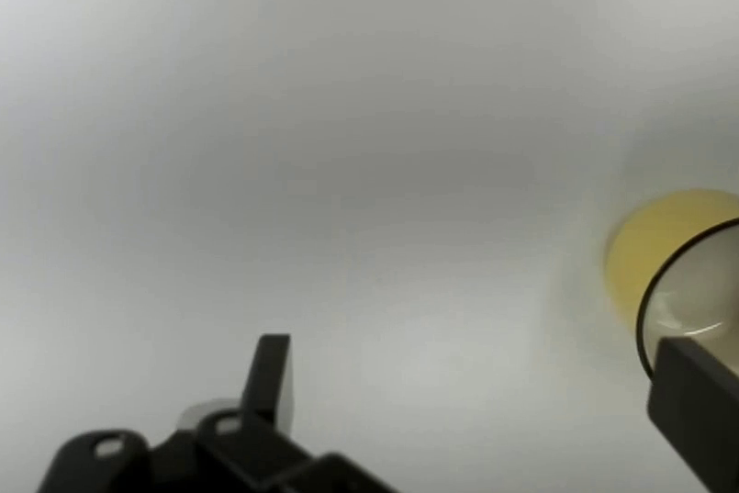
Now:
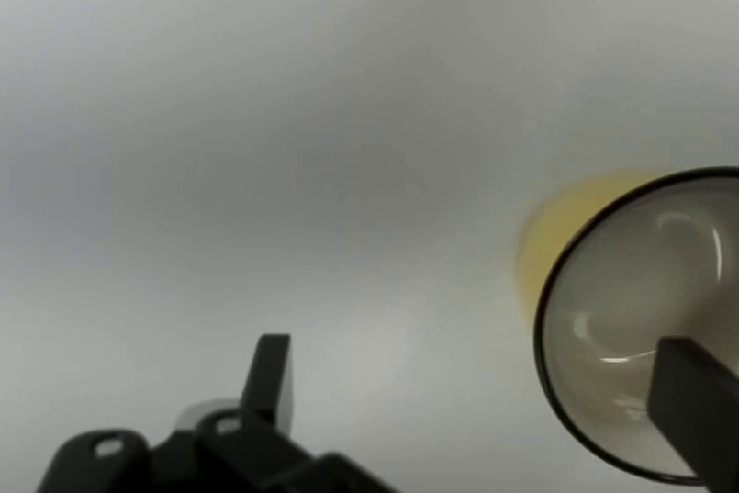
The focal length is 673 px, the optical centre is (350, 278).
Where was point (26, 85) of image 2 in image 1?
[208, 202]
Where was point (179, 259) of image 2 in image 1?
[339, 310]
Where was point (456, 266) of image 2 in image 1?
[554, 283]
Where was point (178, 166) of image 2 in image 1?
[330, 243]
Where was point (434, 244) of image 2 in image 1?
[534, 270]
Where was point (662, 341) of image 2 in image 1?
on the gripper
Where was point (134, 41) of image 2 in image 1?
[286, 158]
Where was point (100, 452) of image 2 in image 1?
on the gripper
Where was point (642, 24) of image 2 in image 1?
[674, 84]
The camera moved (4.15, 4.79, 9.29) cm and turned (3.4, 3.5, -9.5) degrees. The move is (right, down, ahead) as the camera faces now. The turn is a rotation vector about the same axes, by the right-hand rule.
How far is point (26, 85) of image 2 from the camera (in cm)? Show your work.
In image 1: (208, 202)
Lens distortion: small
With the camera's turn undone = (208, 202) rotated by (-3.4, -3.5, 9.5) degrees = (177, 215)
Disparity in x = 177 - 26 = 151 px
Pixels from centre = 177 - 350 = -173 px
Depth = (focal length * move right - pixels from centre * move ahead) / disparity = (673 * 4.15 - (-173) * 9.29) / 151 = (2792.95 - (-1607.17)) / 151 = 4400.12 / 151 = 29.1 cm
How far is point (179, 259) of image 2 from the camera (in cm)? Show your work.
In image 1: (339, 310)
Lens distortion: small
With the camera's turn undone = (339, 310) rotated by (-3.4, -3.5, 9.5) degrees = (289, 344)
Disparity in x = 289 - 179 = 110 px
Pixels from centre = 289 - 350 = -61 px
Depth = (focal length * move right - pixels from centre * move ahead) / disparity = (673 * 4.15 - (-61) * 9.29) / 110 = (2792.95 - (-566.69)) / 110 = 3359.64 / 110 = 30.5 cm
